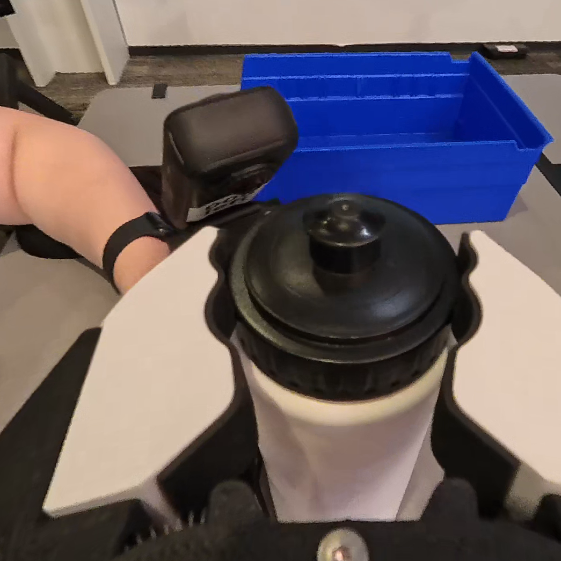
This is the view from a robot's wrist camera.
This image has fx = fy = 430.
The depth at the point at <444, 525> is 53mm.
Measured from the camera, the point at <436, 239> is 119mm away.
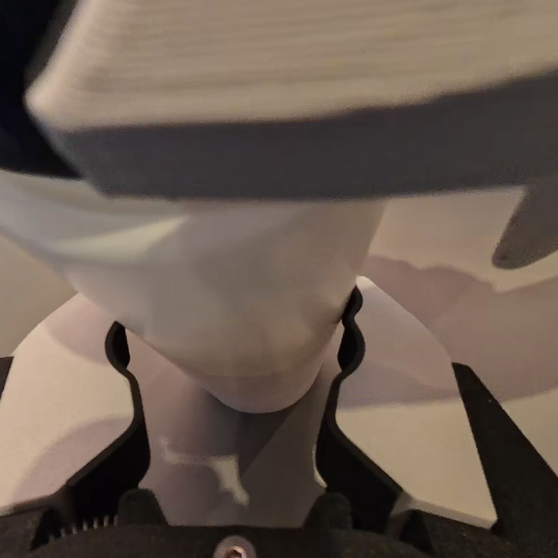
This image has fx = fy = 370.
The depth at the point at <337, 445> is 70mm.
Measured from the camera, the point at <205, 374> is 105mm away.
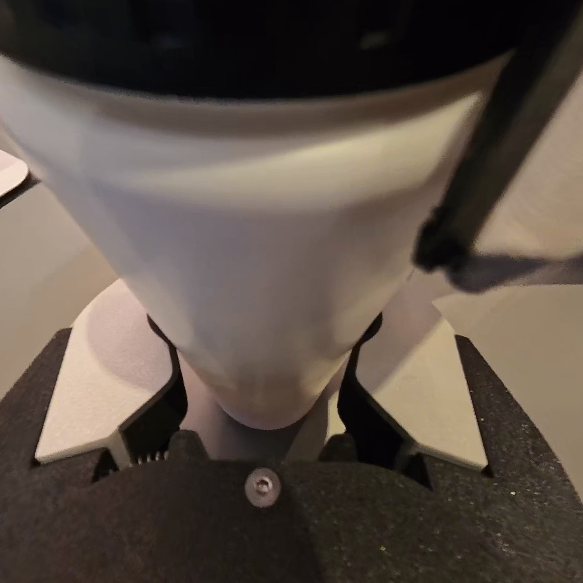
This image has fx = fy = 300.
The depth at the point at <556, 512> is 57mm.
Measured from the camera, the point at <295, 245> is 41mm away.
